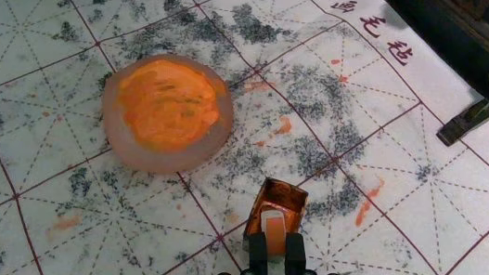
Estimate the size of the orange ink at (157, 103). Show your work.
Actual size: about 7.7 cm
Endpoints: (119, 96), (219, 116)
Apparent size = sqrt((219 - 119)^2 + (116 - 96)^2) = 102 px
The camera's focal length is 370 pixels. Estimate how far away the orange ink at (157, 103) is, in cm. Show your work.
Distance = focal length * actual size / apparent size = 370 * 7.7 / 102 = 27.9 cm
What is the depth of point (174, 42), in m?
0.32
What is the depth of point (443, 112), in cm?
29.6
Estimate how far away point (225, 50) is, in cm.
31.9
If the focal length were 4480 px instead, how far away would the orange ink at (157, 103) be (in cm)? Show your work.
Distance = focal length * actual size / apparent size = 4480 * 7.7 / 102 = 338.2 cm
